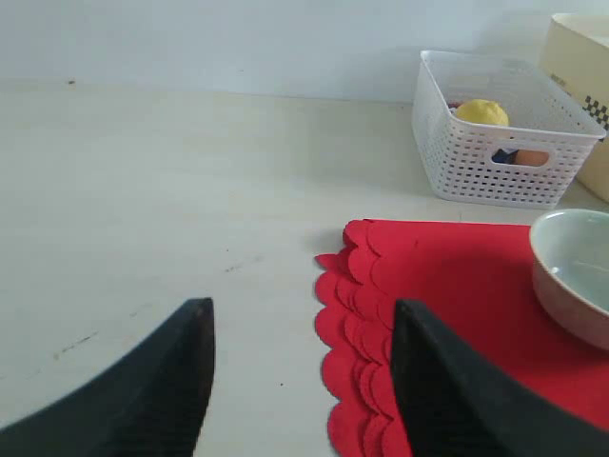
Prompt: Find which of the spot at pixel column 20, row 209 and the spot at pixel column 558, row 435 lies farther from the camera.
Response: spot at pixel column 20, row 209

Prompt: Estimate, in the real 3D scene, the distance from the spot at pixel column 529, row 326 to the spot at pixel column 558, row 435. In m, please. Number only.
Response: 0.321

Prompt: the spot at pixel column 65, row 212 further than 0.2 metres from cam
True or false?
Response: True.

Prompt: Tell me if the spot at pixel column 529, row 326 is beyond 0.2 metres from the camera. True or false?
Response: True.

Prompt: Which is nearer to the camera, would you say: the spot at pixel column 92, row 318 or the spot at pixel column 308, row 217?
Response: spot at pixel column 92, row 318

Prompt: Find the distance between the spot at pixel column 57, row 34 and the camera. In m, please. Number only.
Response: 0.613

